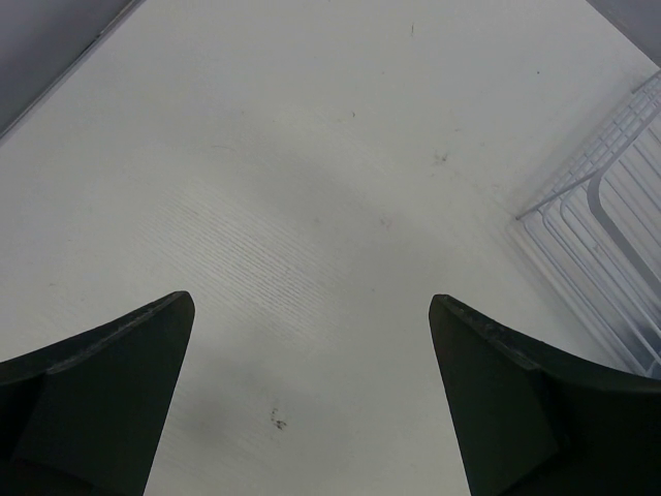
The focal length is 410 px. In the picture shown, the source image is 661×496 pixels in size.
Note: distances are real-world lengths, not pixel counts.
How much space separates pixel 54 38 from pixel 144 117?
0.311ft

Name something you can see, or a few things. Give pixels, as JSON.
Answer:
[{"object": "rack", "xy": [609, 207]}]

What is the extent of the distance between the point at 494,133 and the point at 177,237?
1.026ft

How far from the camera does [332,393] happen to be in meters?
0.32

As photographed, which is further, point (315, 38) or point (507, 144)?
point (507, 144)

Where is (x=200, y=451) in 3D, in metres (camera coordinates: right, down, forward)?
(-0.090, 0.142, 0.289)

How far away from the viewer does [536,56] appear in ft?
1.40

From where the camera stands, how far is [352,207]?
34.7 cm

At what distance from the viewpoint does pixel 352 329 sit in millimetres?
331

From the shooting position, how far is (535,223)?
39.4cm

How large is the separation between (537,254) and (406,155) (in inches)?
6.35

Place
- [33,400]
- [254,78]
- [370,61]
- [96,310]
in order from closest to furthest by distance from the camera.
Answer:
[33,400], [96,310], [254,78], [370,61]

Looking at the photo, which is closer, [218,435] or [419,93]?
[218,435]

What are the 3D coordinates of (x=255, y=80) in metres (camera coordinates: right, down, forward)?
(-0.060, -0.149, 0.343)

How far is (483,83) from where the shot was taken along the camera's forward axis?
404 mm

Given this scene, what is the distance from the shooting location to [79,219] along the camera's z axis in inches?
11.51

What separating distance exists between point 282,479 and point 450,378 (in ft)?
0.75

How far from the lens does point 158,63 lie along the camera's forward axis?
0.32 meters
